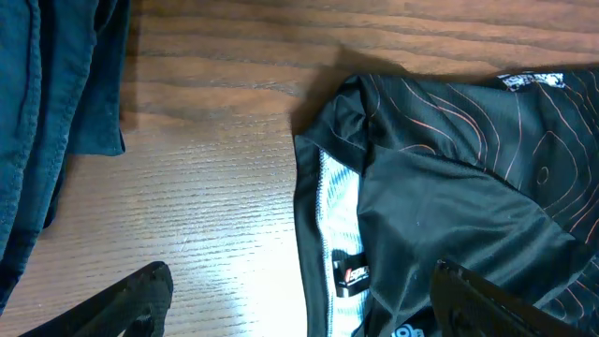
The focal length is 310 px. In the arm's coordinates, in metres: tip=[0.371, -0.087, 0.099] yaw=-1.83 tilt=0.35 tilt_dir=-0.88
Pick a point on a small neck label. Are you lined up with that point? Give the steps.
Small neck label: at (351, 275)
Spot straight below the gripper: (265, 192)
Gap right in the image ~ 0.059 m
Gap up in the image ~ -0.062 m
Image right, in the arm's axes = (cos(yaw), sin(yaw)) = (cos(-1.83), sin(-1.83)) = (-0.256, -0.967)
Image up, in the arm's axes = (-sin(yaw), cos(yaw)) = (0.967, -0.256)
Move = gap right * image right + gap up * image up = 0.059 * (-0.256, -0.967) + (-0.062) * (0.967, -0.256) = (-0.075, -0.041) m
Target = tip + move = (0.371, -0.087) + (-0.075, -0.041) = (0.296, -0.128) m
Distance to move = sqrt((-0.075)**2 + (-0.041)**2) = 0.085 m
Lined up (within 0.02 m)? 0.085 >= 0.02, so no
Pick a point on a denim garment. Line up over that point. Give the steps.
Denim garment: at (47, 112)
Spot straight below the gripper: (265, 192)
Gap right in the image ~ -0.095 m
Gap up in the image ~ 0.050 m
Image right, in the arm's axes = (cos(yaw), sin(yaw)) = (cos(-1.83), sin(-1.83)) = (-0.256, -0.967)
Image up, in the arm's axes = (-sin(yaw), cos(yaw)) = (0.967, -0.256)
Move = gap right * image right + gap up * image up = -0.095 * (-0.256, -0.967) + 0.050 * (0.967, -0.256) = (0.073, 0.079) m
Target = tip + move = (0.371, -0.087) + (0.073, 0.079) = (0.444, -0.008) m
Distance to move = sqrt(0.073**2 + 0.079**2) = 0.108 m
Lined up to begin with (within 0.02 m)? 0.108 >= 0.02, so no
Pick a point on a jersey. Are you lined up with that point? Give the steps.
Jersey: at (449, 188)
Spot straight below the gripper: (265, 192)
Gap right in the image ~ 0.127 m
Gap up in the image ~ 0.001 m
Image right, in the arm's axes = (cos(yaw), sin(yaw)) = (cos(-1.83), sin(-1.83)) = (-0.256, -0.967)
Image up, in the arm's axes = (-sin(yaw), cos(yaw)) = (0.967, -0.256)
Move = gap right * image right + gap up * image up = 0.127 * (-0.256, -0.967) + 0.001 * (0.967, -0.256) = (-0.032, -0.123) m
Target = tip + move = (0.371, -0.087) + (-0.032, -0.123) = (0.339, -0.210) m
Distance to move = sqrt((-0.032)**2 + (-0.123)**2) = 0.127 m
Lined up (within 0.02 m)? 0.127 >= 0.02, so no
